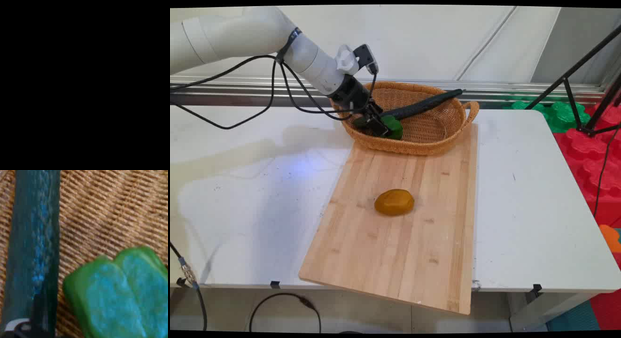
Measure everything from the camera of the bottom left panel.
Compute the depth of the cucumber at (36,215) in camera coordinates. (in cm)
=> around 22.9cm
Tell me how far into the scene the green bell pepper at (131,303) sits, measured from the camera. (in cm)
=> around 19.5cm
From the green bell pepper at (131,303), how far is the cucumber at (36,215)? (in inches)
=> around 3.6in
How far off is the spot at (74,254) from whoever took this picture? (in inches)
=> around 10.8in
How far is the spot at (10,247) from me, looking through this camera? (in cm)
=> around 23.5cm
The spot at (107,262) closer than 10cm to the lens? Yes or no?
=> no
